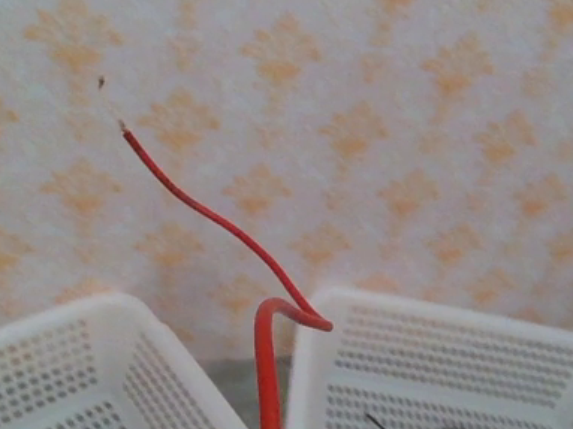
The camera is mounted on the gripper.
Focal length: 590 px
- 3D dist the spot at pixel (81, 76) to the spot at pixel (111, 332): 241 mm
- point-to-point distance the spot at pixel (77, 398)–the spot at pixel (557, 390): 503 mm
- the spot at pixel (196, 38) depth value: 412 mm
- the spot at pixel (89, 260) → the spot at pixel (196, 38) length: 220 mm
